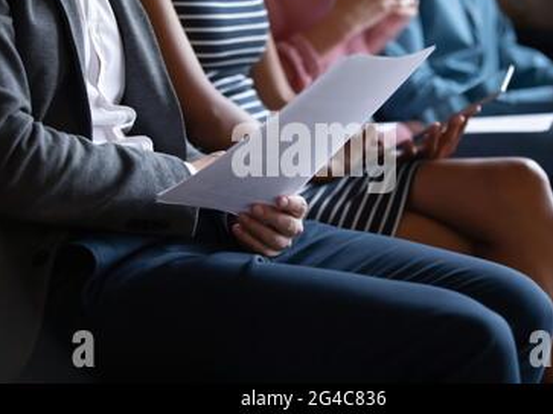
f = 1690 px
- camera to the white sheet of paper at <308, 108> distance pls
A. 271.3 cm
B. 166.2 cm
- B. 166.2 cm
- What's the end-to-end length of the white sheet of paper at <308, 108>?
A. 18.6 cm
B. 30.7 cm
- B. 30.7 cm
